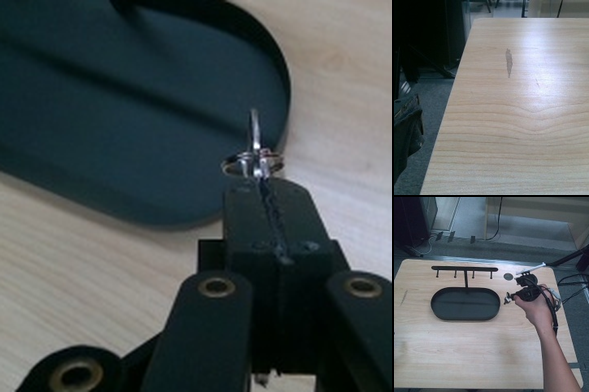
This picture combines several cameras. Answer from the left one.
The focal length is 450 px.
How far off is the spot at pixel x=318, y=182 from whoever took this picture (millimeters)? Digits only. 273
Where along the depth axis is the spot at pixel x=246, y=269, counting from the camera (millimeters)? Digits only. 80
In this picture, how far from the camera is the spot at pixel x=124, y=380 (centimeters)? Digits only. 5.8
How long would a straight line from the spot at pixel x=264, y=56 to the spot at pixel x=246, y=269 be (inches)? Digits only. 9.6
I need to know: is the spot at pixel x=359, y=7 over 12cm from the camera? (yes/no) Yes.
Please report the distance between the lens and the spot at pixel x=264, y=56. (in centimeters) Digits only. 29.6
